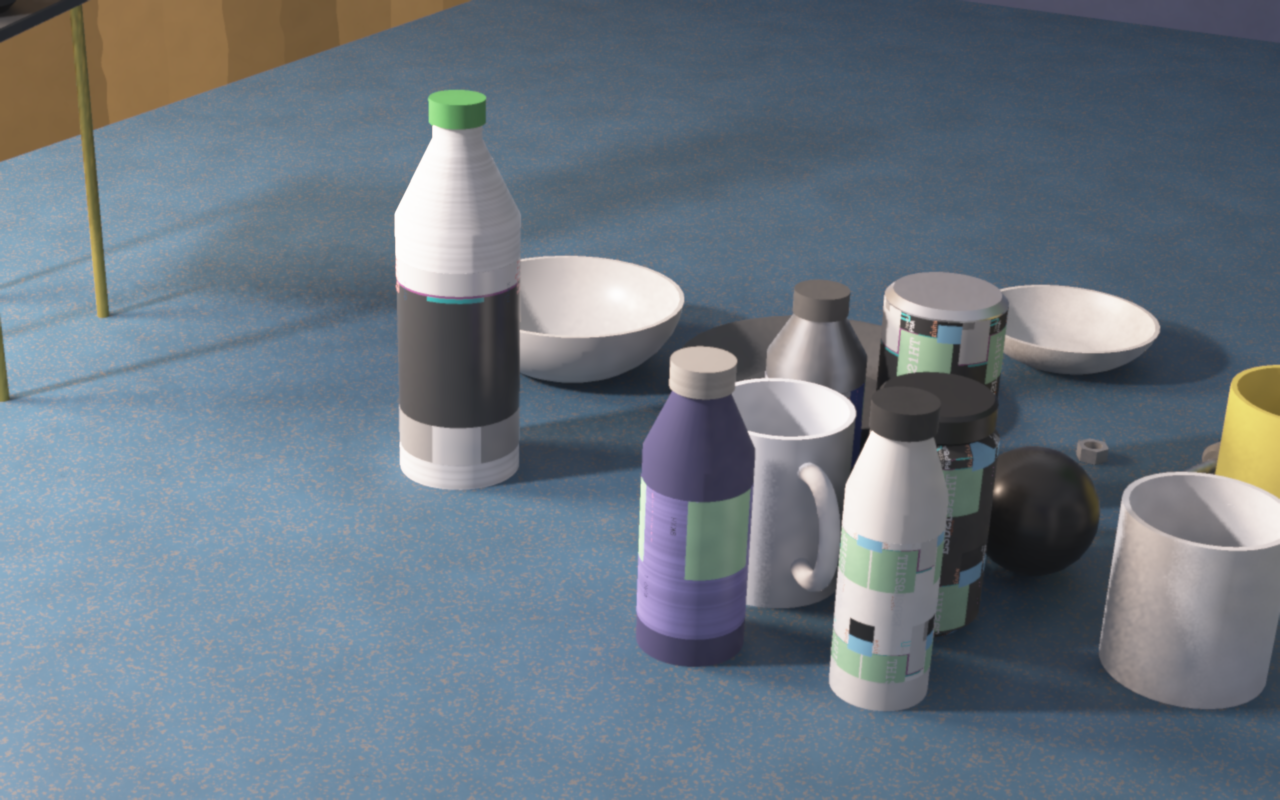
I want to know how far the bowl at (1075, 329) is from the camera. Round it. Say it as you would aloud. Fifty inches
What's the distance from my viewpoint to the surface at (483, 391)? Round it. Say it as you would aloud. Forty-one inches
Pick the farther one: the surface at (1138, 181) or the bottle at (695, 516). The surface at (1138, 181)
